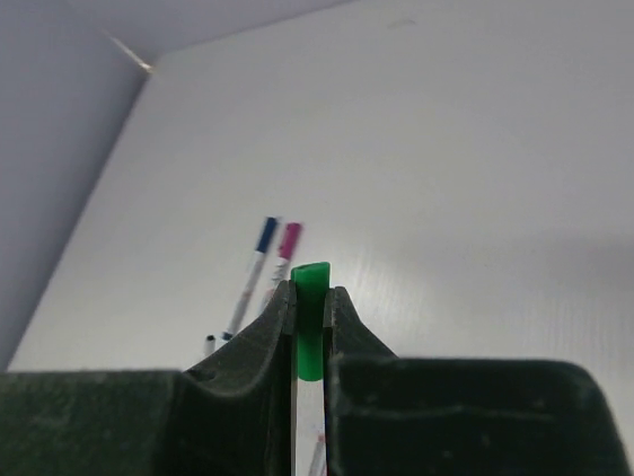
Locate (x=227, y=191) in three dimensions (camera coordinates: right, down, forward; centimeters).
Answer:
(-11.4, -6.0, 57.3)

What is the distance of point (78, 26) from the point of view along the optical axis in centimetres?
77.1

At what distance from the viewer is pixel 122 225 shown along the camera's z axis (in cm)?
66.0

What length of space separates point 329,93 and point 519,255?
318mm

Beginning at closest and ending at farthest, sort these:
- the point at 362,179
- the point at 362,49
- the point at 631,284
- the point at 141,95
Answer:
the point at 631,284, the point at 362,179, the point at 362,49, the point at 141,95

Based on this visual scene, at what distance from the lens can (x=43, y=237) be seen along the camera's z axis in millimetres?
735

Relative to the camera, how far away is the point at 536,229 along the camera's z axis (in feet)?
1.165

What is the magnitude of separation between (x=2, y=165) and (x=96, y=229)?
6.62 inches

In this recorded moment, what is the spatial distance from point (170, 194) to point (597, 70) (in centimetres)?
52.7

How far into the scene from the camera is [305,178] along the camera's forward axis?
513 millimetres

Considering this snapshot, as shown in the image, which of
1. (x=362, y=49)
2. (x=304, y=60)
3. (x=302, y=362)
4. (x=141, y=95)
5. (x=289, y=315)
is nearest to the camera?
(x=289, y=315)

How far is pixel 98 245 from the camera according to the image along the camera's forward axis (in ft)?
2.195

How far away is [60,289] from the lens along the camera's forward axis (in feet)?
2.197

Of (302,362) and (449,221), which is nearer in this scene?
(302,362)

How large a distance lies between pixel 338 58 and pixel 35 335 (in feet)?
1.898

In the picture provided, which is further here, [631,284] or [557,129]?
[557,129]

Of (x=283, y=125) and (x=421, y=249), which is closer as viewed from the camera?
(x=421, y=249)

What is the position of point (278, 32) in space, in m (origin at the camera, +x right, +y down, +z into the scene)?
(-0.059, -0.312, 0.673)

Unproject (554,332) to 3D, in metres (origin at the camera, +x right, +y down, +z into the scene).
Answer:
(0.175, 0.069, 0.317)

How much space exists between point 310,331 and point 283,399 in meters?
0.042

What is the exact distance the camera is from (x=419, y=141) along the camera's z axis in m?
0.454

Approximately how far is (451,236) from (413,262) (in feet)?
0.135

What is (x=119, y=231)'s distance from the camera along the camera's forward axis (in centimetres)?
65.8
